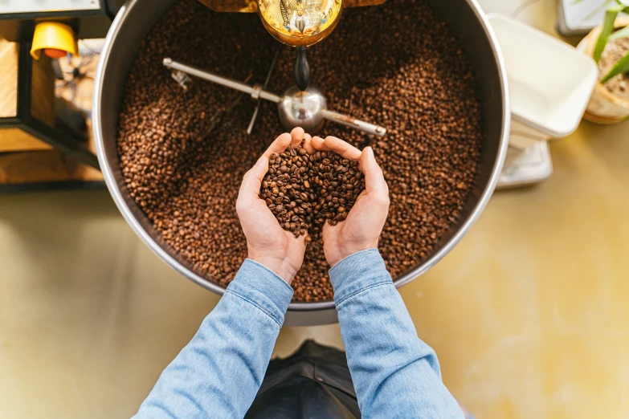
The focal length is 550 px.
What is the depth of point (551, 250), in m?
1.050
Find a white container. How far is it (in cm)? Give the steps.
Position in the image: (545, 79)
Edge pixels: (501, 14), (573, 130)
Size in pixels = √((573 − 501)² + (130 − 14)²) = 137 px
Real size ≈ 23.5 cm
Depth = focal length × real size ÷ size in pixels = 550 × 23.5 ÷ 137 = 94.3 cm
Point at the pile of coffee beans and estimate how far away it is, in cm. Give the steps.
Position in the image: (311, 189)
Edge pixels: (259, 196), (364, 183)
Size in pixels = √((364 − 259)² + (196 − 183)²) = 106 px
Real size ≈ 15.2 cm
Depth = focal length × real size ÷ size in pixels = 550 × 15.2 ÷ 106 = 78.9 cm
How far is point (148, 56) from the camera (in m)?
0.874
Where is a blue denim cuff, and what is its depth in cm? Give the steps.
Position in the image: (262, 290)
Edge pixels: (238, 270), (287, 309)
Size in pixels = √((287 − 238)² + (309 − 270)²) = 63 px
Real size ≈ 8.1 cm
Depth = focal length × real size ÷ size in pixels = 550 × 8.1 ÷ 63 = 70.7 cm
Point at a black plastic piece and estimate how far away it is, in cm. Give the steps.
Position in the image: (302, 69)
Edge pixels: (301, 46), (303, 91)
Size in pixels = √((303 − 301)² + (91 − 46)²) = 45 px
Real size ≈ 6.2 cm
Depth = focal length × real size ÷ size in pixels = 550 × 6.2 ÷ 45 = 75.8 cm
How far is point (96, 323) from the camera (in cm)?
100.9
